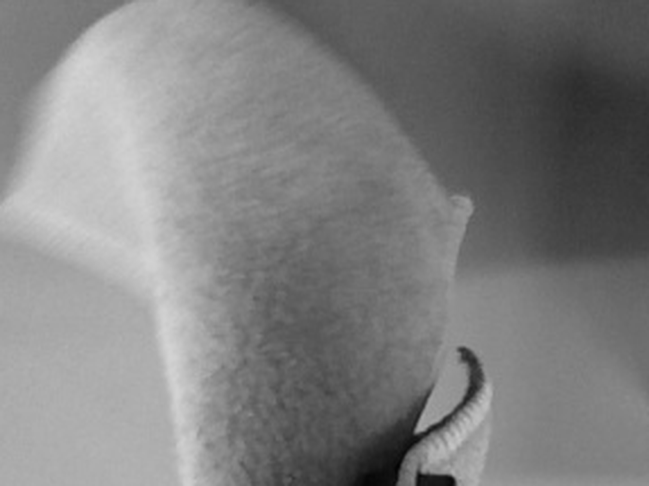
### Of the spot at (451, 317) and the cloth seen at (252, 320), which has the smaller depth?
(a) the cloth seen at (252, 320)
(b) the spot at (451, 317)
(a)

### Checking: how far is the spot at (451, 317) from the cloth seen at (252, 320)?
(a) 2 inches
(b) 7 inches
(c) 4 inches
(b)

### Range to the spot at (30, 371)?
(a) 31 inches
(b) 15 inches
(b)

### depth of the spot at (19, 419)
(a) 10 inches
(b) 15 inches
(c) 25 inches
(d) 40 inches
(b)

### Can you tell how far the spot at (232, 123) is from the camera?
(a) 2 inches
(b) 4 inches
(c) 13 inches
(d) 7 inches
(d)

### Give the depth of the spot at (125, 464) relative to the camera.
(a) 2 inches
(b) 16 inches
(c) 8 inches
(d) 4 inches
(b)

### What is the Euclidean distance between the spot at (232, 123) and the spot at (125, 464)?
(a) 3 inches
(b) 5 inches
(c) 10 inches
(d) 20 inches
(c)

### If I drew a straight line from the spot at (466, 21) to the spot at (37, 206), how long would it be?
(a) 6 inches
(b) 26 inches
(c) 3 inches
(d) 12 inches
(a)

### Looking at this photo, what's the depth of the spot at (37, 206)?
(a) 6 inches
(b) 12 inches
(b)

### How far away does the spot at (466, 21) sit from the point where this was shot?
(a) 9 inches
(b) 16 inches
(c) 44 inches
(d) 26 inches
(a)

